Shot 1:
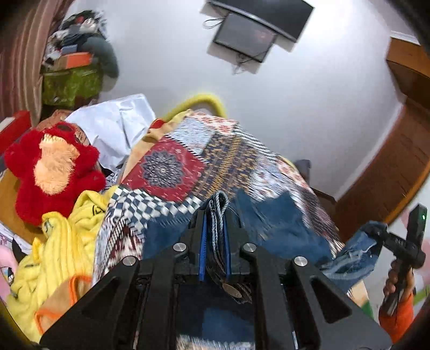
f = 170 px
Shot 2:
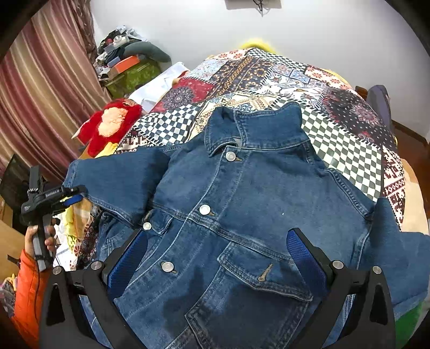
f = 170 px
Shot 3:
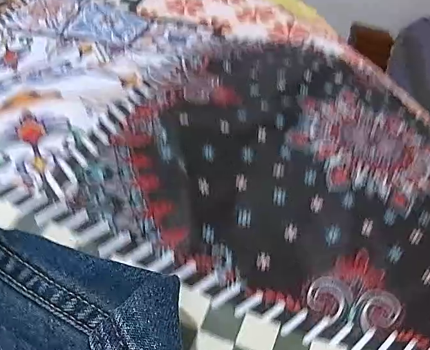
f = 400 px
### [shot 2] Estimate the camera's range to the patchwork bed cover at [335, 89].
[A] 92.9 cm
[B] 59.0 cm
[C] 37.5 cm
[C]

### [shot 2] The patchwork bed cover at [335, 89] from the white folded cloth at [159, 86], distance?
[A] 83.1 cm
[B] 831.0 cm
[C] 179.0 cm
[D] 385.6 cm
[A]

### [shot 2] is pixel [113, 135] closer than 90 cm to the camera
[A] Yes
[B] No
[A]

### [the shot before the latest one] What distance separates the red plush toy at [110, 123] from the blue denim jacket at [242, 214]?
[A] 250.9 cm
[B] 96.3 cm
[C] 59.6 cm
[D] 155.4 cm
[C]

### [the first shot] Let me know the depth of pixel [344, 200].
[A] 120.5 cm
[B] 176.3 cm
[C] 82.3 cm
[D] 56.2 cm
[B]

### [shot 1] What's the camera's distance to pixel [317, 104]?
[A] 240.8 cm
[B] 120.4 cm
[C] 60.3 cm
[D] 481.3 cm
[B]

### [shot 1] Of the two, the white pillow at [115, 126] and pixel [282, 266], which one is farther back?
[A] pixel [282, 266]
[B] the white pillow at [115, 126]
[B]

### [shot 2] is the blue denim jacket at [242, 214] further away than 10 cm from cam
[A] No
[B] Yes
[B]

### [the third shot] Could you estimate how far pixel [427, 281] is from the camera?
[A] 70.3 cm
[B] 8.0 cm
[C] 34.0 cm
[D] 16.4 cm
[D]

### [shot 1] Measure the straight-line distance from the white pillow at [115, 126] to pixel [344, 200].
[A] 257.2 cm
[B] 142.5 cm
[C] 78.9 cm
[A]

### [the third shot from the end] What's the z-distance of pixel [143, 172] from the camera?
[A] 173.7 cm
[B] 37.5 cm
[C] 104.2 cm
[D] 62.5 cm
[B]

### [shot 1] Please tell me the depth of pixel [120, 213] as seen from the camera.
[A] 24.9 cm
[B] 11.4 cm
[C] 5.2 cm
[A]

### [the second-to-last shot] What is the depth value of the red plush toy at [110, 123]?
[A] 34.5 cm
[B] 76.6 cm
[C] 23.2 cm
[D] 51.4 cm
[D]

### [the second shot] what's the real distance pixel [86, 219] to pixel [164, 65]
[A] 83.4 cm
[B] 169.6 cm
[B]

